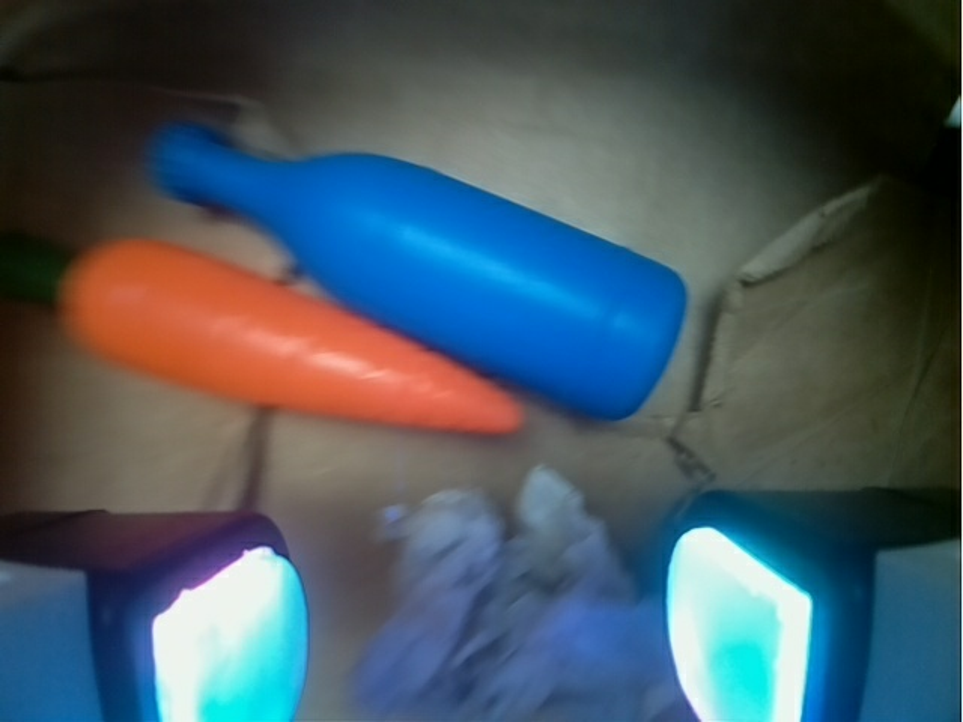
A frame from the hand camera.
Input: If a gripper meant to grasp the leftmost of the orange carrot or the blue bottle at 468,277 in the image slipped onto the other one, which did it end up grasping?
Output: the blue bottle
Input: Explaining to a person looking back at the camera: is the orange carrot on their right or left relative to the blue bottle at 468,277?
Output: right
